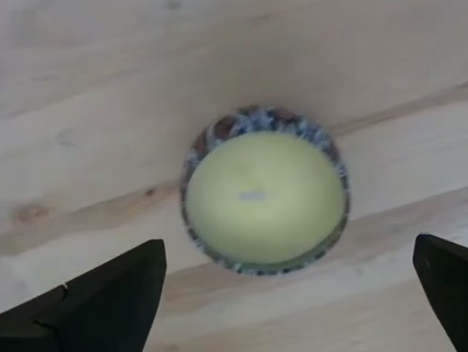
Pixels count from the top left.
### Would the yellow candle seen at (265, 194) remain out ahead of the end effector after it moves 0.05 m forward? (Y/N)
N.

